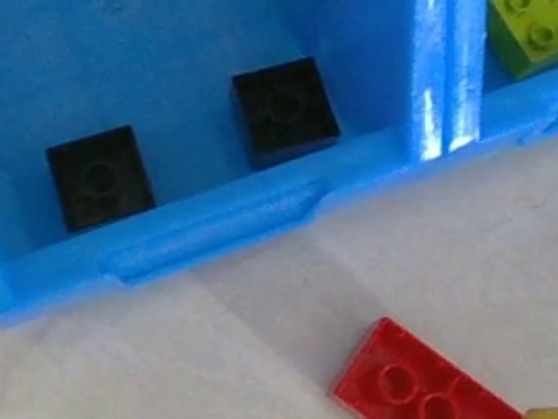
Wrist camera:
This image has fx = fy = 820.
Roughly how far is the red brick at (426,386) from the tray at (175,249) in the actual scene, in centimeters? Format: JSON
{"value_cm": 9.6}

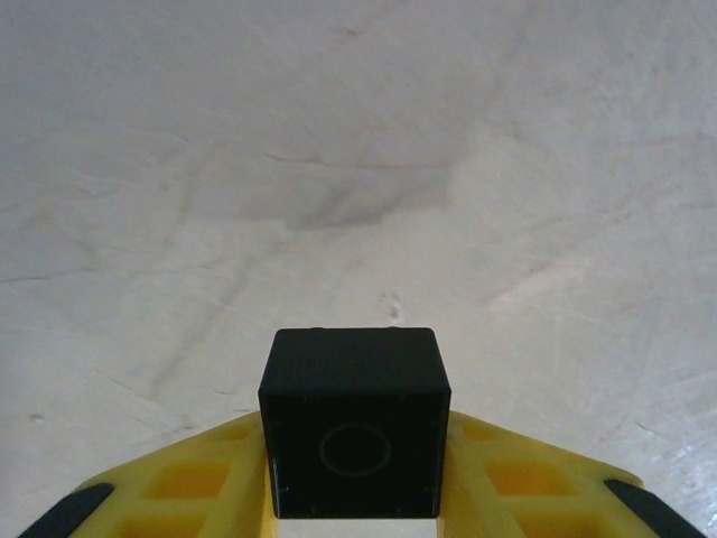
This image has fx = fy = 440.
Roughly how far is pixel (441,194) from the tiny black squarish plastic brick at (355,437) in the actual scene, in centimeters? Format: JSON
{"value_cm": 9.4}

